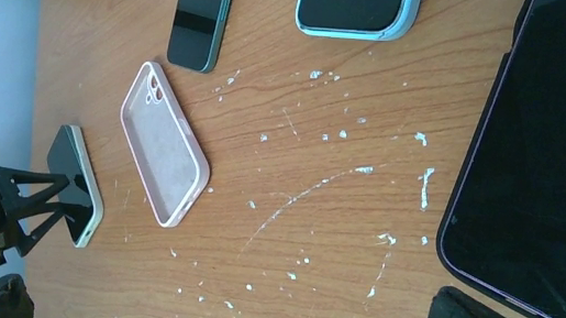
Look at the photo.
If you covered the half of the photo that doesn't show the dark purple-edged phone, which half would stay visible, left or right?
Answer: Right
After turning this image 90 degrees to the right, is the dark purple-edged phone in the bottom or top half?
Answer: Bottom
